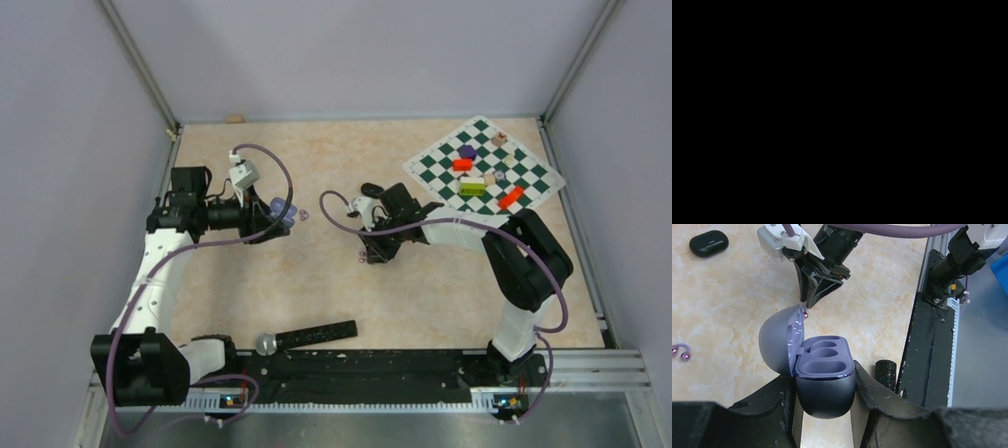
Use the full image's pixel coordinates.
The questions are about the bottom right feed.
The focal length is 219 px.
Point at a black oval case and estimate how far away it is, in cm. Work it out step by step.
Position in the image: (709, 242)
Endpoints: (690, 250), (727, 237)
Apparent size = sqrt((727 - 690)^2 + (250 - 237)^2) = 39 px
Actual size ≈ 6.6 cm
Distance = focal length * actual size / apparent size = 219 * 6.6 / 39 = 37.1 cm
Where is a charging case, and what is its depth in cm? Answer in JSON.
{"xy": [825, 393], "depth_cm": 8.8}
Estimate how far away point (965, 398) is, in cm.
46.7
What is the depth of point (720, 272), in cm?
38.5
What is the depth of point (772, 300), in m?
0.400
